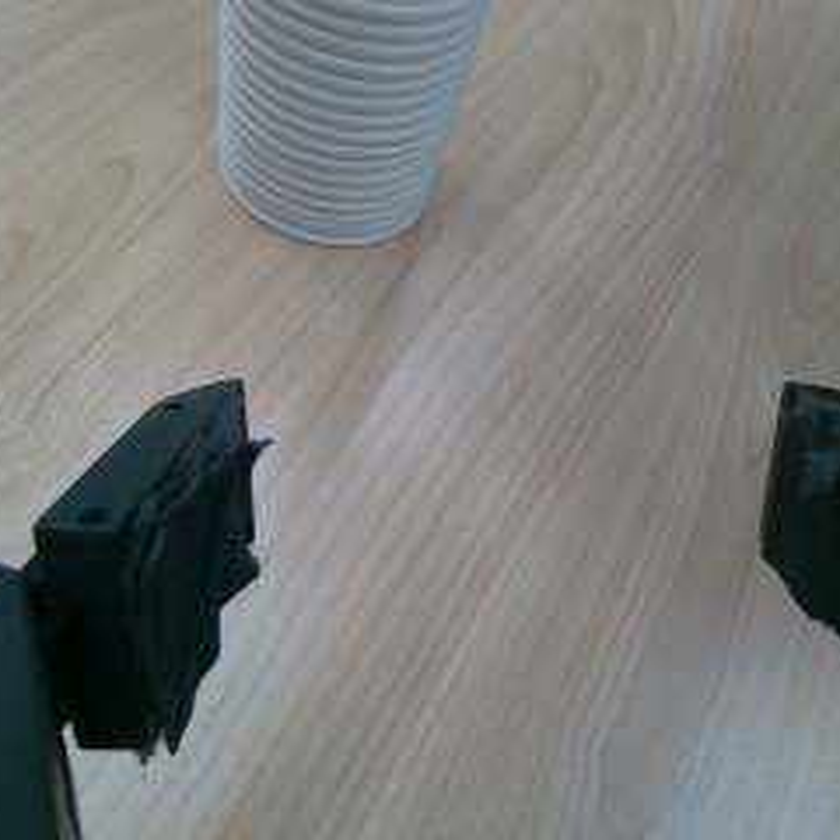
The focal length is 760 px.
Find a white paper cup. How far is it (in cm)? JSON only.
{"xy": [344, 71], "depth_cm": 19.3}
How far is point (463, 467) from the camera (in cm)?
21.8
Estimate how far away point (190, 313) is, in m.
0.222
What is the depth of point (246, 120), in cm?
21.9
